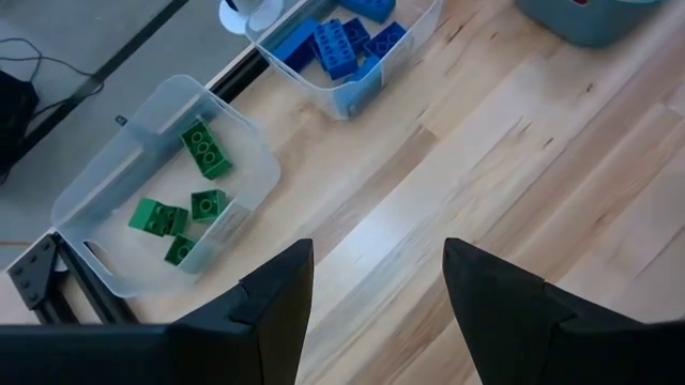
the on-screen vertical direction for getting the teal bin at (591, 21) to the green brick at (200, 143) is down
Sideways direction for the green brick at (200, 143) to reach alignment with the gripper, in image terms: right.
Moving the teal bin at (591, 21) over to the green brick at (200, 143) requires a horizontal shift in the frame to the left.
